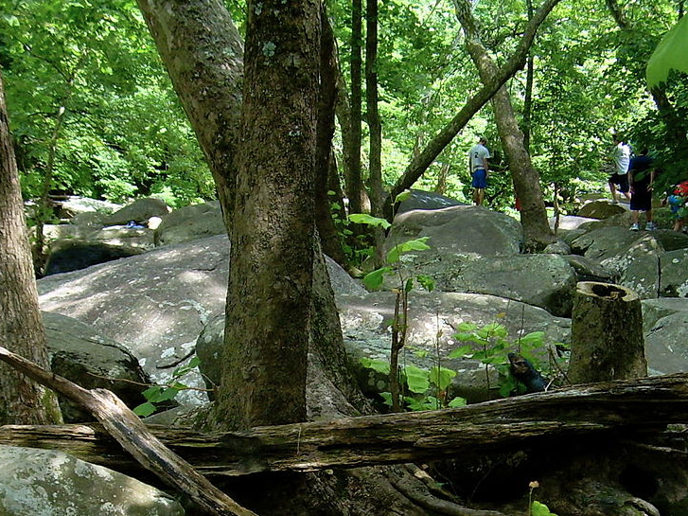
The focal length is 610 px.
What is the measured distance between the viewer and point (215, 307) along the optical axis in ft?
20.7

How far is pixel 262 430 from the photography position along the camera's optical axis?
6.95 feet

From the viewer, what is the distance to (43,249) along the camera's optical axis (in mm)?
10757

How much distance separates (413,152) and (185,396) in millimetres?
17118

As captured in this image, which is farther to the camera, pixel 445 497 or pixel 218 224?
pixel 218 224

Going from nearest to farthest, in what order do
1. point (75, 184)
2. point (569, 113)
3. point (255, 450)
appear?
point (255, 450)
point (569, 113)
point (75, 184)

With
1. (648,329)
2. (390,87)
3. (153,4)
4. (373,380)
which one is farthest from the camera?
(390,87)

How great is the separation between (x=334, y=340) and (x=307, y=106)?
1242mm

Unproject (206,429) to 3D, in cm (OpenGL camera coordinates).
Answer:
(-56, -69, -246)

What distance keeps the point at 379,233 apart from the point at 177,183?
27.1ft

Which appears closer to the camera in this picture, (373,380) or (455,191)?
(373,380)

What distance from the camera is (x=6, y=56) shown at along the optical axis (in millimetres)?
8919

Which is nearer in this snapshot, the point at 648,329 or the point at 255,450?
the point at 255,450

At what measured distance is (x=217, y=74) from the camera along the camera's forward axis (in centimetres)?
272

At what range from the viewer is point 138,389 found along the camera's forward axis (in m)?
4.21

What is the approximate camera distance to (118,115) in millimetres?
11018

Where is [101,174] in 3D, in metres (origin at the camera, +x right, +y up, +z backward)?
(-7.81, 2.68, -19.50)

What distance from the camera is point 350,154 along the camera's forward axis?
879 cm

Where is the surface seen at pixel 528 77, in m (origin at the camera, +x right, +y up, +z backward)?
(4.02, 3.94, -13.33)

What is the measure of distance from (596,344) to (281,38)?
1.85m

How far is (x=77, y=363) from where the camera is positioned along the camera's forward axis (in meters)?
3.96

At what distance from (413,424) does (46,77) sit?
27.7ft

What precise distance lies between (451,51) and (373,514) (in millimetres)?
10629
